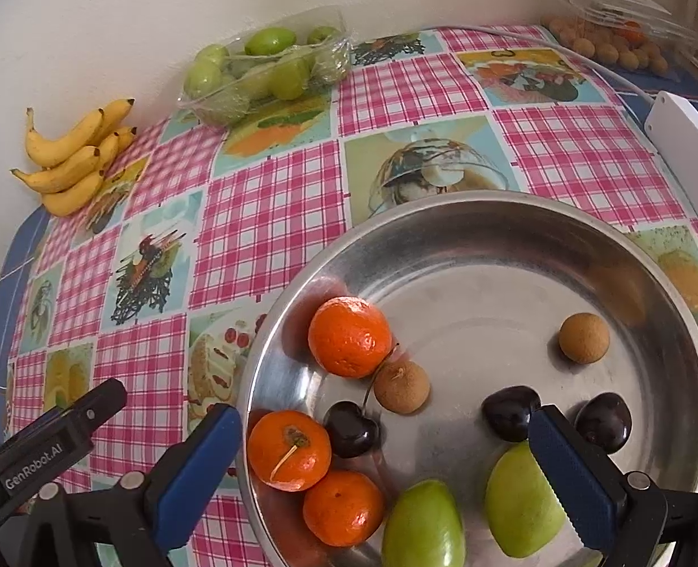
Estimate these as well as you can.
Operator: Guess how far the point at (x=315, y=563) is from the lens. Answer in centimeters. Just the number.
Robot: 12.4
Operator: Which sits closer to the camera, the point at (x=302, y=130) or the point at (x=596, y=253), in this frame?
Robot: point at (x=596, y=253)
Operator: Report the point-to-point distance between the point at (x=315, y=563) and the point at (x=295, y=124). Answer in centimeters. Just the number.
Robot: 32.5
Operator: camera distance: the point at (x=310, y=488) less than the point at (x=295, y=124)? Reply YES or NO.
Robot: YES
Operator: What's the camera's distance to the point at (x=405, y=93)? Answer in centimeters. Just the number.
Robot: 27.4
